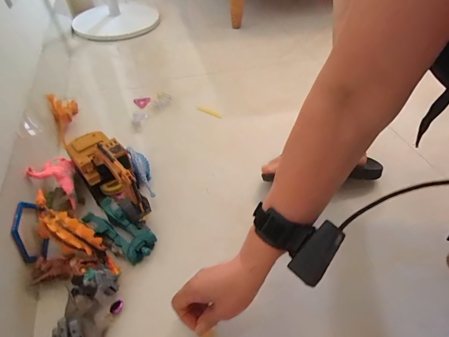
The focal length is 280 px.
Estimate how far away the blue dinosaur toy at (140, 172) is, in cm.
57.6
